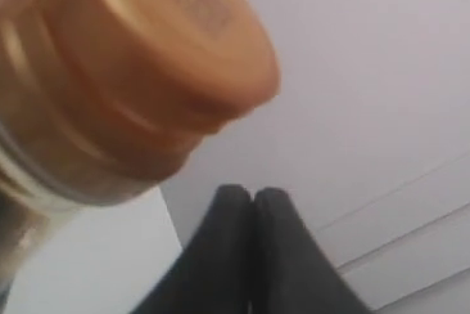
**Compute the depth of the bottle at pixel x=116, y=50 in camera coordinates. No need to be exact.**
roughly 9 centimetres

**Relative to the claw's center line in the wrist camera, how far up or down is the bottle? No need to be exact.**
4 centimetres up

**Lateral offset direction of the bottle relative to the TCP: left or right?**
left

